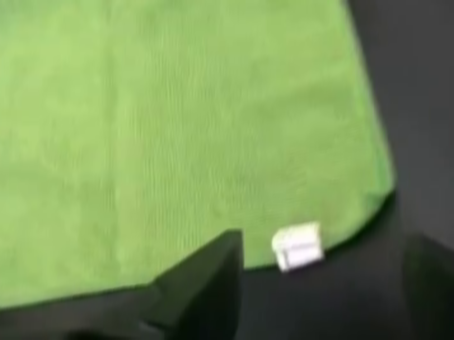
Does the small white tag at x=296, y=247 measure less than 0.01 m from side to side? No
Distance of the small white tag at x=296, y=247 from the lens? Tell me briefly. Its depth is about 0.20 m.
